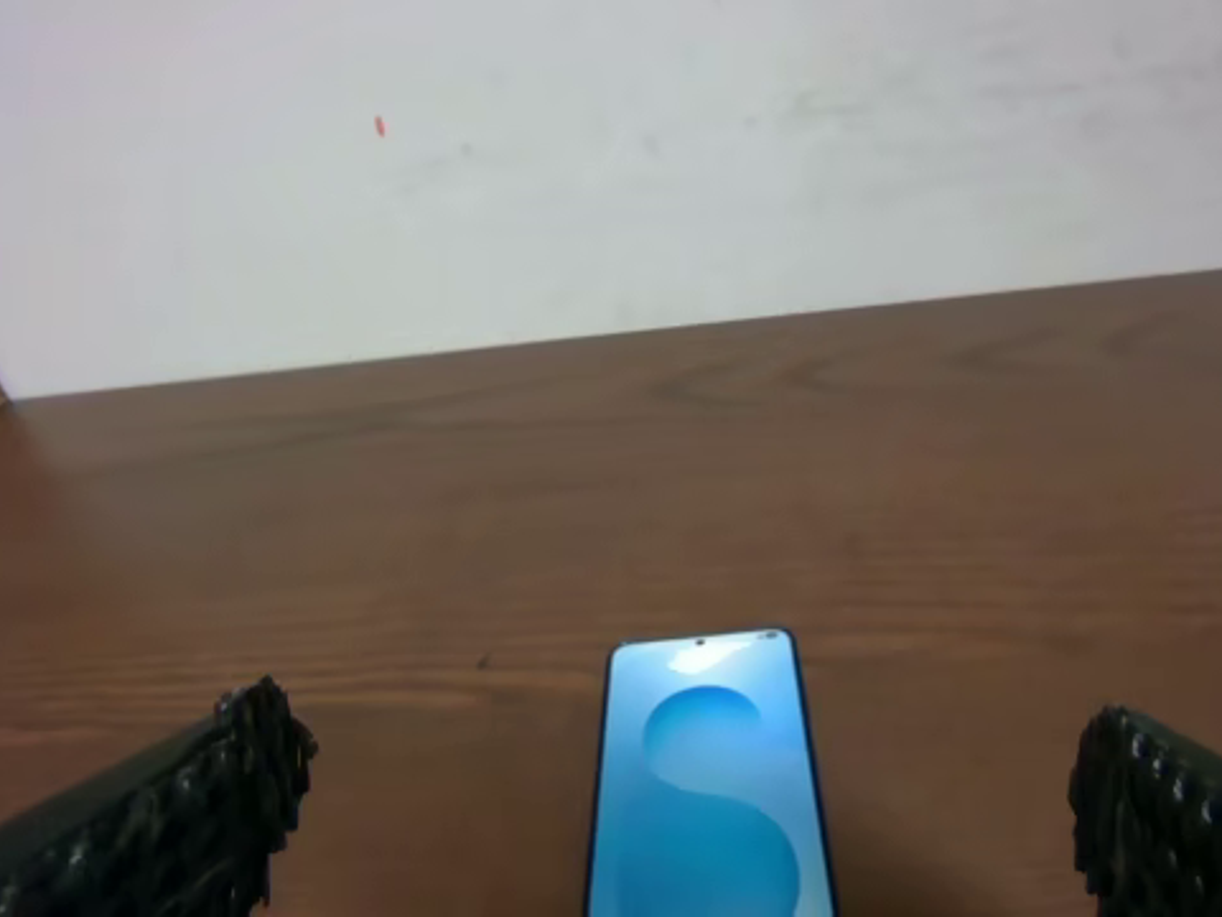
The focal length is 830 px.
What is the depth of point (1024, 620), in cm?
33.3
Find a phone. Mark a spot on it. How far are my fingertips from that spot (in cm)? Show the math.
Where the fingertips would meet: pixel (678, 751), depth ≈ 9.5 cm
Phone: pixel (711, 836), depth ≈ 25.8 cm
Ahead = object depth − fingertip depth = 25.8 − 9.5 = 16.3 cm
Right of the fingertips ≈ 0.9 cm
Down from the fingertips ≈ 8.4 cm
Distance = √(ahead² + right² + down²) = √(16.3² + 0.9² + 8.4²) = 18.4 cm
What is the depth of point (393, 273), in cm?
59.3
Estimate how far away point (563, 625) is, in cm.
35.9
